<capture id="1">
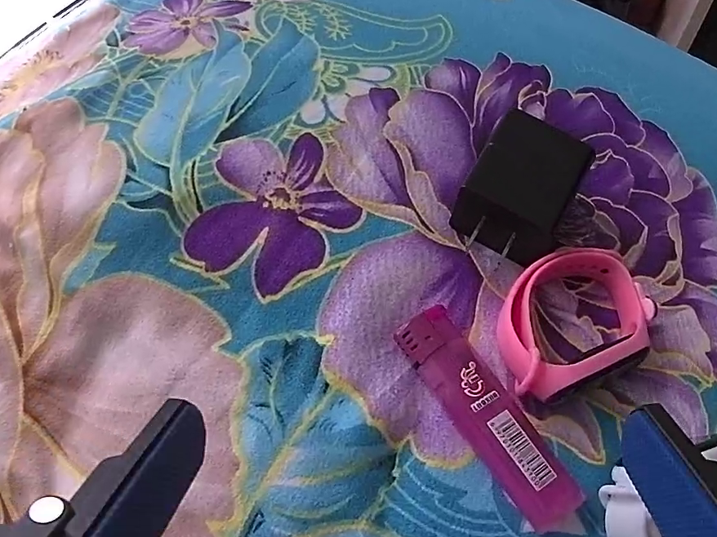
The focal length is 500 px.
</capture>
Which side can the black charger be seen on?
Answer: right
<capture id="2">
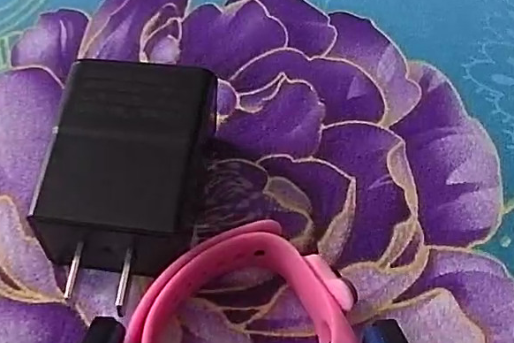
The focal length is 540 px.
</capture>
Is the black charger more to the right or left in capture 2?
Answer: left
